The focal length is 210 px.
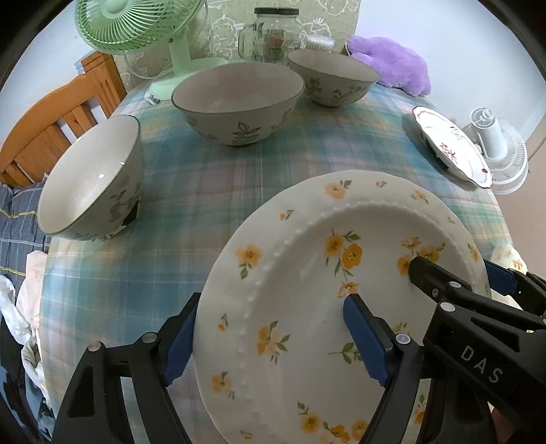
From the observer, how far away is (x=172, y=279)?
0.15 meters

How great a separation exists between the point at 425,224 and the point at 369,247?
43 millimetres

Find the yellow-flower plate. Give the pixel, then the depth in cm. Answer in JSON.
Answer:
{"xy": [307, 273], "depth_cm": 11.7}

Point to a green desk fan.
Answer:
[136, 27]

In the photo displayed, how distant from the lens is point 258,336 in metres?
0.10

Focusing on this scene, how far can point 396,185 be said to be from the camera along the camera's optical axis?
119 millimetres

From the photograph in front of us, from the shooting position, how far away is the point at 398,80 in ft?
0.98

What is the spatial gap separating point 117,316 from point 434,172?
395mm

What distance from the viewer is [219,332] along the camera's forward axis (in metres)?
0.09

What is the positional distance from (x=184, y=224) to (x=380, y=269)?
0.16m

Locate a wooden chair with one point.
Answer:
(55, 126)

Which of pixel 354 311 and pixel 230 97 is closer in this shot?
pixel 354 311

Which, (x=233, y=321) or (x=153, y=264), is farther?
(x=153, y=264)

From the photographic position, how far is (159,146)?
20.8cm

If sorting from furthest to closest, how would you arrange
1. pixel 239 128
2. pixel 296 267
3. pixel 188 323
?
pixel 239 128
pixel 296 267
pixel 188 323

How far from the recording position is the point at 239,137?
0.17 m

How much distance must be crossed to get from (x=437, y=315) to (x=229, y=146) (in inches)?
8.88

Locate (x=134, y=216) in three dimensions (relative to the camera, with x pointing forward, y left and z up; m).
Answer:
(0.167, 0.134, 0.021)

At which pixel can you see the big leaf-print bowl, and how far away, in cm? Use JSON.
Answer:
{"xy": [238, 102], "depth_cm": 19.8}

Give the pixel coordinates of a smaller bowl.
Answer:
[91,180]

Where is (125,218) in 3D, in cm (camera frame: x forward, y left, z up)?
(14.5, 12.7, 1.7)

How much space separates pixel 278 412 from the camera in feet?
0.28
